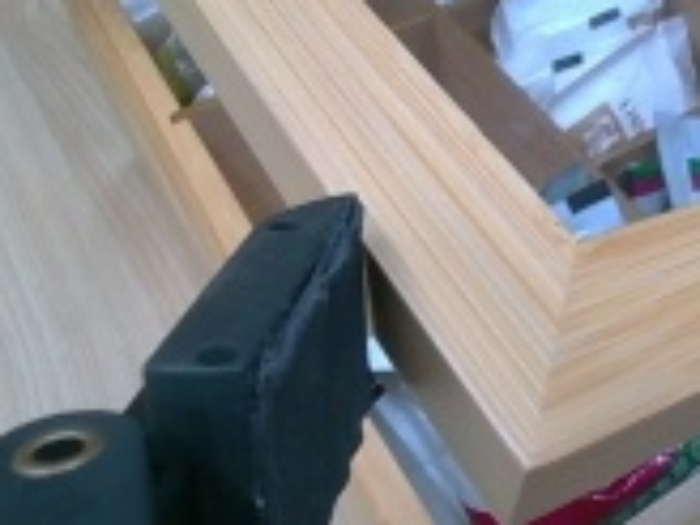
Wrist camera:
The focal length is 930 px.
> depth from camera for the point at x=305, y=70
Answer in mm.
132 mm, roughly.
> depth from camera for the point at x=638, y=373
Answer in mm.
91 mm, roughly.
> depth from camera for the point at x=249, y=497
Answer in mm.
71 mm, roughly.
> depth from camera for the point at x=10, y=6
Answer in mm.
400 mm, roughly.
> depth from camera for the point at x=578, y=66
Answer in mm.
239 mm, roughly.
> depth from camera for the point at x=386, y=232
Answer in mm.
103 mm, roughly.
